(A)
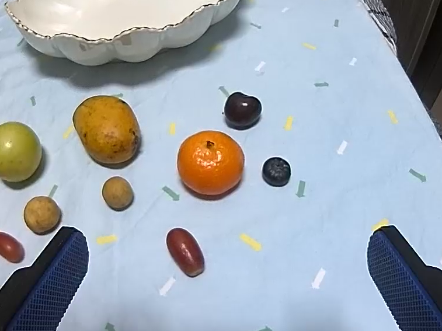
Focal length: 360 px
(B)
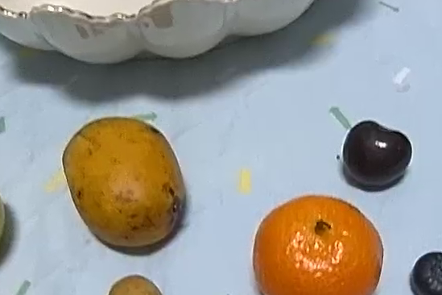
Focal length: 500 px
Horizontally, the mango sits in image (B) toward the left.
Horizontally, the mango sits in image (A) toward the left.
